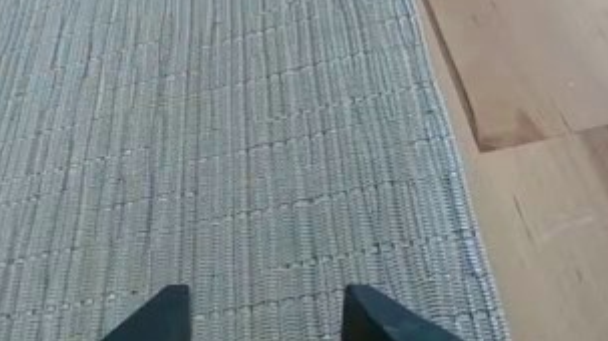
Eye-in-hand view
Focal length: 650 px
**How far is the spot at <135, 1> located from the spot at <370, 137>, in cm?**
13.2 centimetres

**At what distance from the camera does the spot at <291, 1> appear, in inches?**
9.7 inches

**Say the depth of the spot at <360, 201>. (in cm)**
18.4 centimetres

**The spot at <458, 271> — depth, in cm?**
16.5 centimetres

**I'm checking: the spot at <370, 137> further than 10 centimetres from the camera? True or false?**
true

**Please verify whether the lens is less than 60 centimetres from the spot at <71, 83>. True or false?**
true

